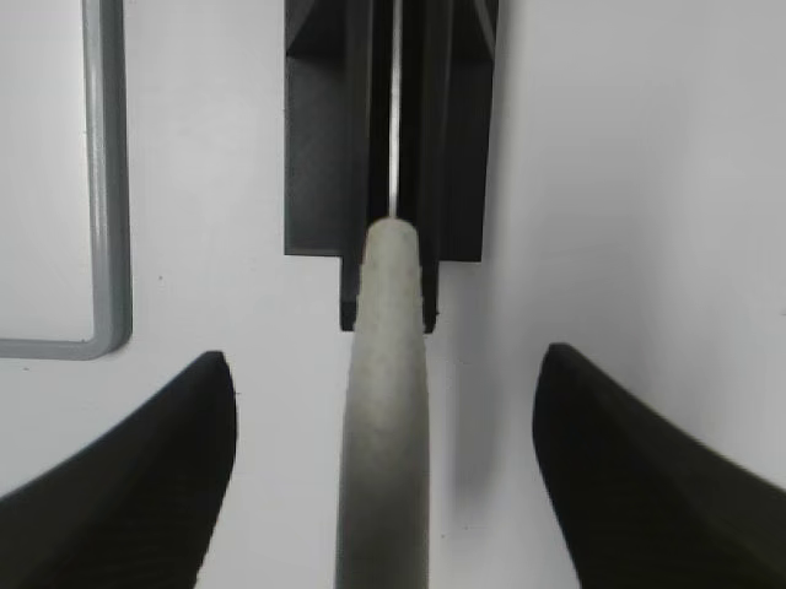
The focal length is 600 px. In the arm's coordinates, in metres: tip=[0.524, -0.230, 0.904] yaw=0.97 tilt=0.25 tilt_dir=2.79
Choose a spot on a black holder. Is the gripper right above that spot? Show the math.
Black holder: pixel (326, 122)
Spot straight below the gripper: (389, 398)
Offset right in the picture: about -0.029 m
Offset up in the picture: about 0.061 m
Picture right, in the arm's axes = (cos(yaw), sin(yaw)) = (cos(0.97), sin(0.97)) = (0.565, 0.825)
Picture up, in the arm's axes = (-sin(yaw), cos(yaw)) = (-0.825, 0.565)
Move = offset right * picture right + offset up * picture up = -0.029 * (0.565, 0.825) + 0.061 * (-0.825, 0.565) = (-0.067, 0.011) m
Target = tip + move = (0.524, -0.230) + (-0.067, 0.011) = (0.457, -0.219) m
Distance to move = sqrt((-0.067)^2 + 0.011^2) = 0.068 m
Lined up (within 0.02 m)? 0.068 >= 0.02, so no
